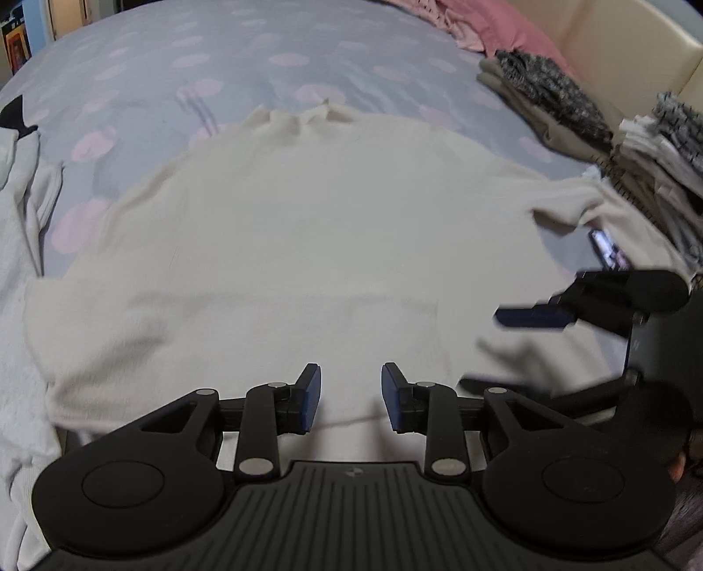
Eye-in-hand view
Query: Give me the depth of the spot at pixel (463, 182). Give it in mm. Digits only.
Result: 356
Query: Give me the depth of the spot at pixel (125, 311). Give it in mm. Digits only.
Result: 205
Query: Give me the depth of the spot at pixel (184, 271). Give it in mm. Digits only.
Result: 231
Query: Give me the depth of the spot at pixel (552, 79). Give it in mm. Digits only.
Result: 474
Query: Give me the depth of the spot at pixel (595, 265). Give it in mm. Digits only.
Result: 350
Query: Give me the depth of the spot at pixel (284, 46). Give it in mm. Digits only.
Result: 475
